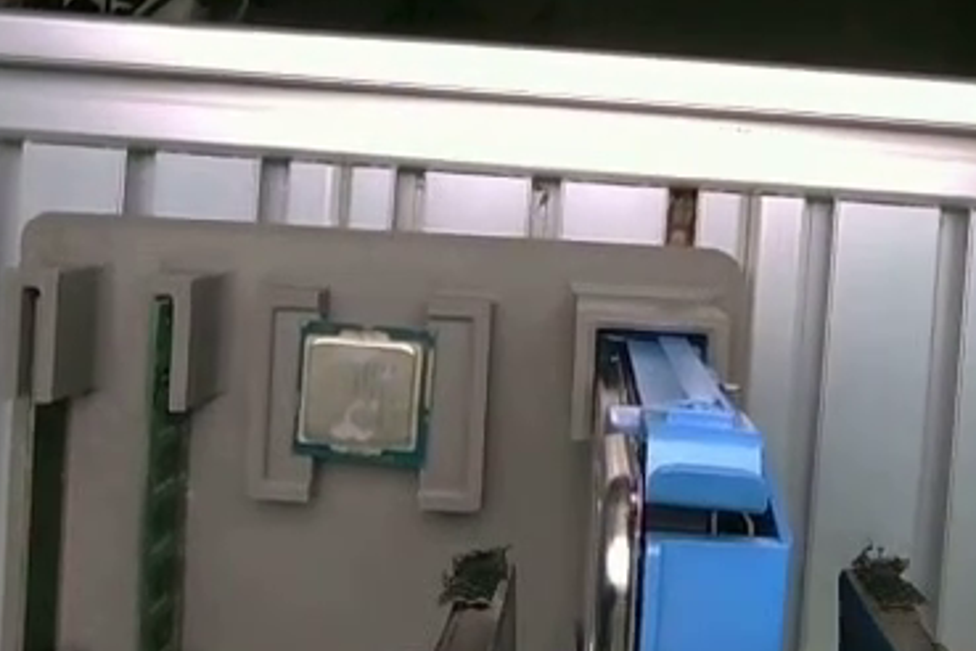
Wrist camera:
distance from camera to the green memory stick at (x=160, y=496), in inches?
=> Around 10.9 in.
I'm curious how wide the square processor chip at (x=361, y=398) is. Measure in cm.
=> Around 3.6 cm.
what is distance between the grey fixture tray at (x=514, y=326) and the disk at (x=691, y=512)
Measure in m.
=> Around 0.148 m.
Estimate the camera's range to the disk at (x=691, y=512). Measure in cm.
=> Around 15.2 cm.
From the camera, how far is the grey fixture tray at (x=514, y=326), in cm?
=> Around 29.5 cm.
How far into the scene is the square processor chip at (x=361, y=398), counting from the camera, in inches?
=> Around 11.2 in.
